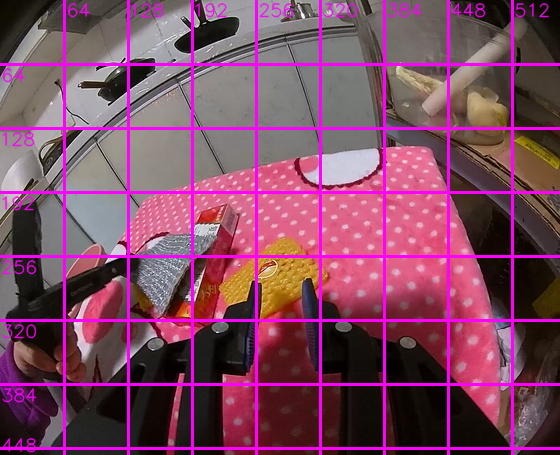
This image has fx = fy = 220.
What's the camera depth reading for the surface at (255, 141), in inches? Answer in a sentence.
I'd say 29.4 in.
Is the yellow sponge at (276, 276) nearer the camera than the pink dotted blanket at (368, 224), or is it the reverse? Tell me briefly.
Should be the yellow sponge.
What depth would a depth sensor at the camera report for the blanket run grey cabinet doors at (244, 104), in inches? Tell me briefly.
25.5 in.
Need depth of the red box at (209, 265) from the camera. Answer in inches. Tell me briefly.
7.3 in or so.
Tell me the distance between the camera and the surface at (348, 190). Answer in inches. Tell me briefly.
Depth: 8.9 in.
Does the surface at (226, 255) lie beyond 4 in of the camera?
yes
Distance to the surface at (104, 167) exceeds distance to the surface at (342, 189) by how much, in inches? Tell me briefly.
Just about 15.2 in.
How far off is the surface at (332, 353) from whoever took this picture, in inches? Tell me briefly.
Roughly 2.7 in from the viewpoint.
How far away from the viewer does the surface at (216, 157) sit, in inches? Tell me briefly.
Depth: 29.4 in.
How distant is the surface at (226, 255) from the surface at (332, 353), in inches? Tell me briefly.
~6.5 in
